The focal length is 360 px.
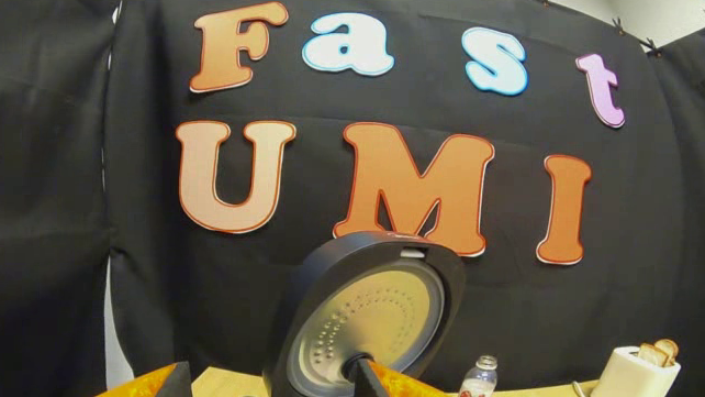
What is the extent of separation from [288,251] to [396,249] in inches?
20.28

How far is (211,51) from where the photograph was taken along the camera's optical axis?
805 mm

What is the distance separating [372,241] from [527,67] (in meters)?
0.83

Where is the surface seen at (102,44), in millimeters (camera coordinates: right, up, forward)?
(-681, 543, 742)

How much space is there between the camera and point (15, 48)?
415mm

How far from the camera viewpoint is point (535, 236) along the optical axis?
2.523 feet

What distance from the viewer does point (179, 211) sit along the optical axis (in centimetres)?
81.0

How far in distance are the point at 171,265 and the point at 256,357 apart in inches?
14.29

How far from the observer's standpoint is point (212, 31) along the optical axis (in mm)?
809

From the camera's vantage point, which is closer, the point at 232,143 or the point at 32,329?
the point at 32,329

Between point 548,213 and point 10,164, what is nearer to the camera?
point 10,164

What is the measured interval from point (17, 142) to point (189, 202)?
17.88 inches

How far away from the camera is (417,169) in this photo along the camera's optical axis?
2.528 feet

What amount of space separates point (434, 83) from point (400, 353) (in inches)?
26.83

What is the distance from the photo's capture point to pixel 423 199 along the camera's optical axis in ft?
2.51

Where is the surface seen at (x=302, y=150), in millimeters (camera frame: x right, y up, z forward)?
(-109, 124, 777)

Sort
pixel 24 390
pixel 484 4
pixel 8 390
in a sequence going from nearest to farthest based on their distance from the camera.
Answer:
pixel 8 390 < pixel 24 390 < pixel 484 4

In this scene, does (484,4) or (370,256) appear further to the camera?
(484,4)

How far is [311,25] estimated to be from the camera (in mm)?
815

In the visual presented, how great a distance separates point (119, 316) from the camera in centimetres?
75.8

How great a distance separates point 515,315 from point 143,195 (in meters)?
1.01

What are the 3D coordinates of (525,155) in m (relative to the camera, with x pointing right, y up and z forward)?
(0.429, 0.123, 0.784)

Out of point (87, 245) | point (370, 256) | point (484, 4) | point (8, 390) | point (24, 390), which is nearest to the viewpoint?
point (370, 256)
